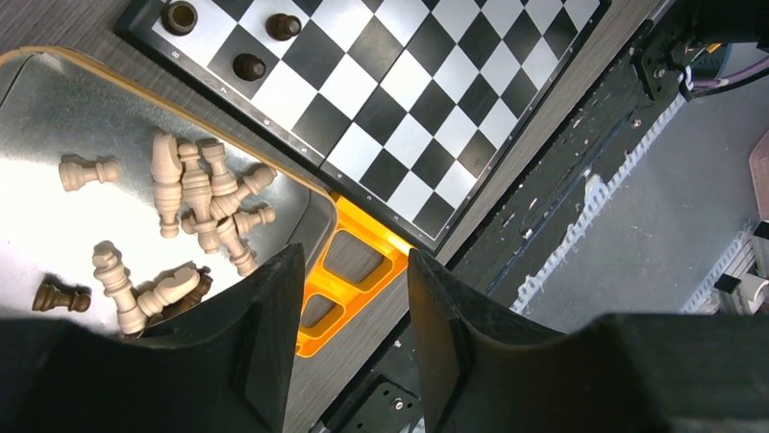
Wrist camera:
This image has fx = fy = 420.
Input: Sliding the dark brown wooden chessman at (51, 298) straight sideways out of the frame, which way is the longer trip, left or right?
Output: right
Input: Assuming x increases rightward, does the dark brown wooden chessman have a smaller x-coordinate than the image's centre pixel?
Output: yes
